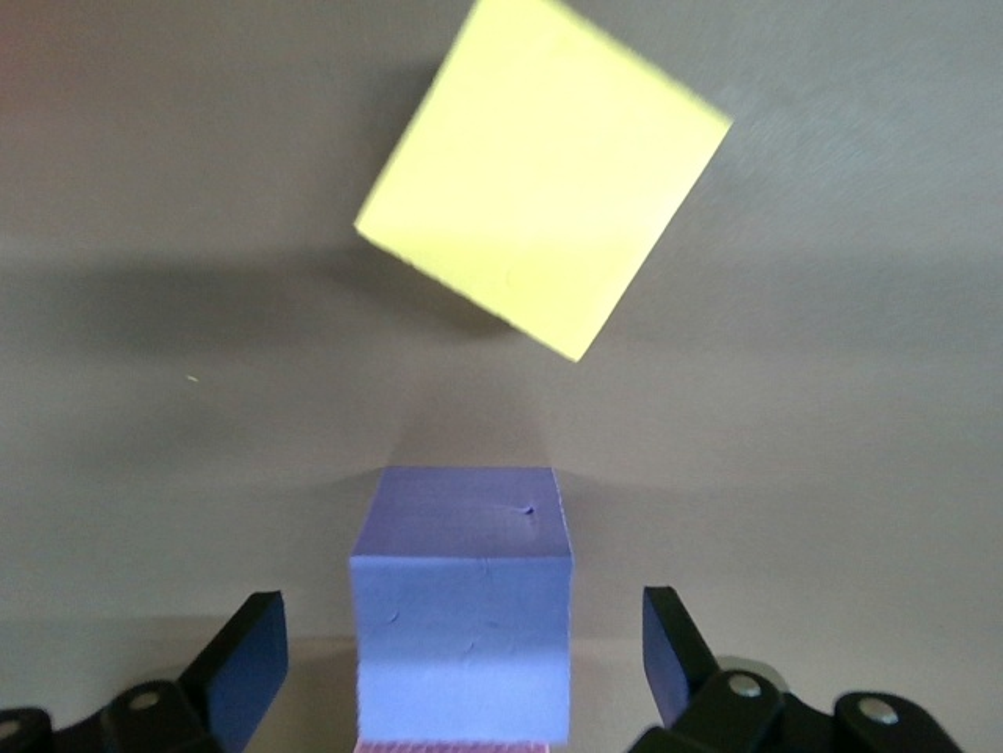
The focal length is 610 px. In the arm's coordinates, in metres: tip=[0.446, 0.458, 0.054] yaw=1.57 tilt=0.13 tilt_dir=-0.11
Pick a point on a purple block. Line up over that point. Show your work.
Purple block: at (464, 589)
Spot straight below the gripper: (465, 599)
Offset right in the picture ≈ 0.000 m
Offset up in the picture ≈ 0.005 m
Picture right, in the arm's axes = (cos(yaw), sin(yaw)) = (cos(1.57), sin(1.57)) = (0.001, 1.000)
Picture up, in the arm's axes = (-sin(yaw), cos(yaw)) = (-1.000, 0.001)
Move = offset right × picture right + offset up × picture up = 0.000 × (0.001, 1.000) + 0.005 × (-1.000, 0.001) = (-0.005, 0.000) m
Goal = tip + move = (0.446, 0.458) + (-0.005, 0.000) = (0.441, 0.458) m
Distance to move = √((-0.005)² + 0.000²) = 0.005 m
Already lined up (within 0.02 m)? 0.005 < 0.02, so yes
